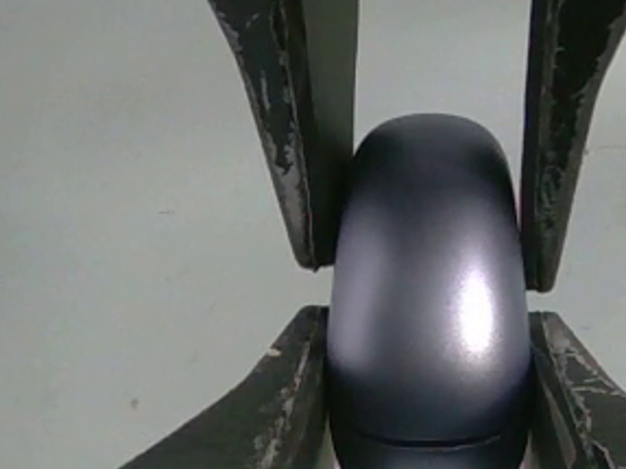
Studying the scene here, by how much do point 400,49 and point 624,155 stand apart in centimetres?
14.2

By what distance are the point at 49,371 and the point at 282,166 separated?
41.8cm

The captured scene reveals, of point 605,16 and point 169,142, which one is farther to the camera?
point 169,142

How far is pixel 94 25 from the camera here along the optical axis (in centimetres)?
61.0

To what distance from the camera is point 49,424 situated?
1.667 feet

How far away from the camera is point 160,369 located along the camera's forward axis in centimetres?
49.4

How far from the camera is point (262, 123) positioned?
13.0 centimetres

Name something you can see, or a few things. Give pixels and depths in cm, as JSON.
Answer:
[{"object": "case", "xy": [426, 326], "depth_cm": 11.8}]

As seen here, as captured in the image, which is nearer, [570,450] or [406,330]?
[570,450]

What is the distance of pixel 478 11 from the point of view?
50.3 centimetres

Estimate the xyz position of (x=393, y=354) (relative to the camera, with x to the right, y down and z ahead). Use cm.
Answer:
(1.0, 1.5, 11.8)

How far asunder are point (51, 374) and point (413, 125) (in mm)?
417

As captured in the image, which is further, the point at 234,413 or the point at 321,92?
the point at 321,92

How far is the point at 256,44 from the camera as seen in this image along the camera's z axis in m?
0.121

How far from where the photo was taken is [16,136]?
1.959 feet

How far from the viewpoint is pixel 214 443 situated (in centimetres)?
9.5

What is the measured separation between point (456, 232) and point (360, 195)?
17 mm

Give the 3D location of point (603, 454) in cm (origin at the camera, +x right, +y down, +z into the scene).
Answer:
(2.8, 2.1, 8.7)
